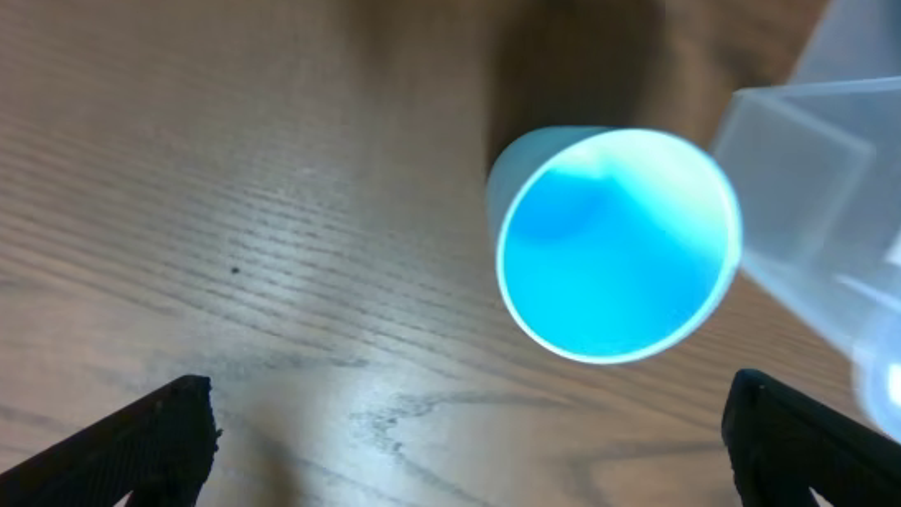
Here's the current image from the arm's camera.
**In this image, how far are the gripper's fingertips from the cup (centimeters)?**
It measures 16.5 centimetres.

